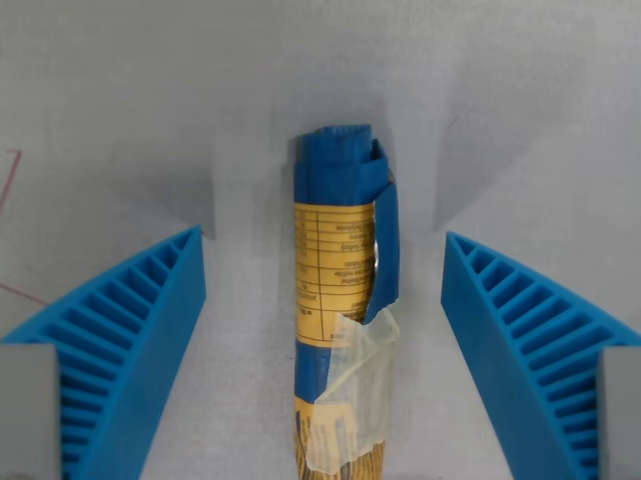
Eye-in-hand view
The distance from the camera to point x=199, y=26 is 19.2 cm.
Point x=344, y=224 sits 18.5 cm from the camera.
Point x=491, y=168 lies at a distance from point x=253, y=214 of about 8.6 cm.
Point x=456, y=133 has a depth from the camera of 21.0 cm.
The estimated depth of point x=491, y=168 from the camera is 21.5 cm.
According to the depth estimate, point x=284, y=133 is 20.5 cm from the camera.
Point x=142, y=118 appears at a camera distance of 20.0 cm.
